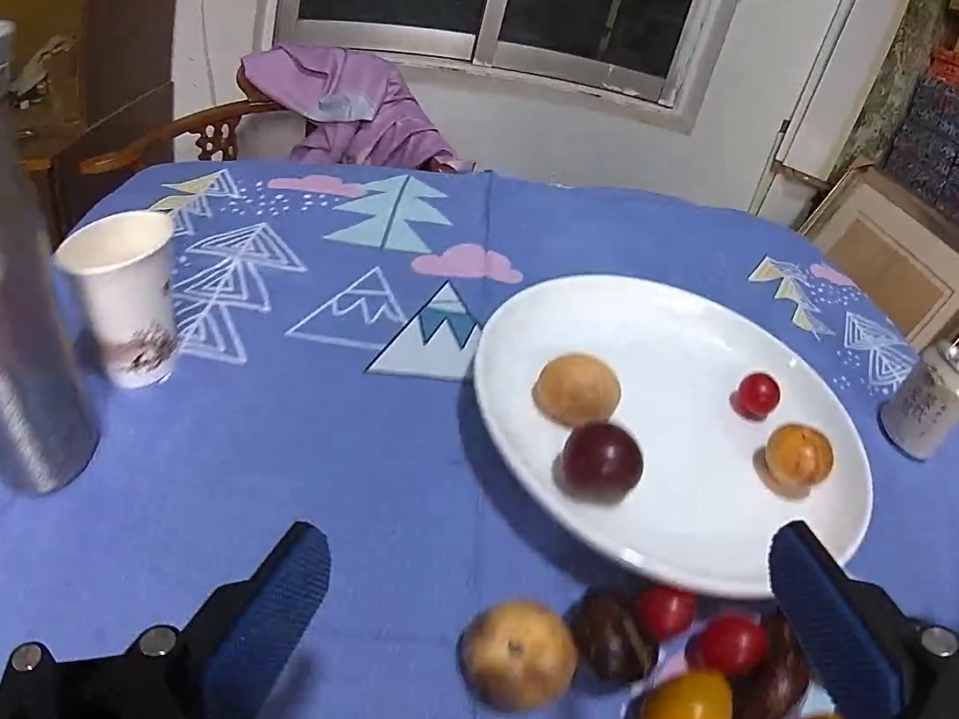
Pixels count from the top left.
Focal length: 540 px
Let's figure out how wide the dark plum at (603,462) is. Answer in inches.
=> 1.6 inches
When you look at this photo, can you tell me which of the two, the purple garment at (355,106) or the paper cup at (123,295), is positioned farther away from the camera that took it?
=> the purple garment
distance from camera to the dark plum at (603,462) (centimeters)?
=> 25.0 centimeters
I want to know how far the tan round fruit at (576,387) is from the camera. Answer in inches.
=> 11.6 inches
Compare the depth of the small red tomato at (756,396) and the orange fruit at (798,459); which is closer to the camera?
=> the orange fruit
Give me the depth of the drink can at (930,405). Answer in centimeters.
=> 35.9 centimeters
